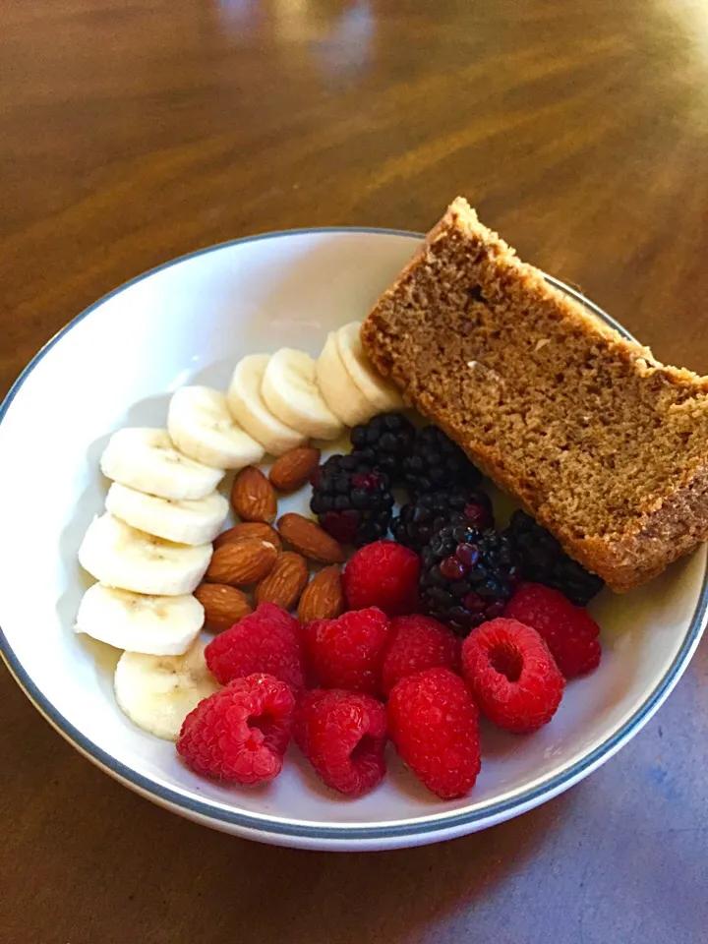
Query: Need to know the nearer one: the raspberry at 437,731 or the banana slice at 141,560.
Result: The raspberry sits closer.
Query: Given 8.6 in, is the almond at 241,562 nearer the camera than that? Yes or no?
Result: No.
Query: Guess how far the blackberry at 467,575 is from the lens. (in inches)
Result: I'd estimate 10.5 in.
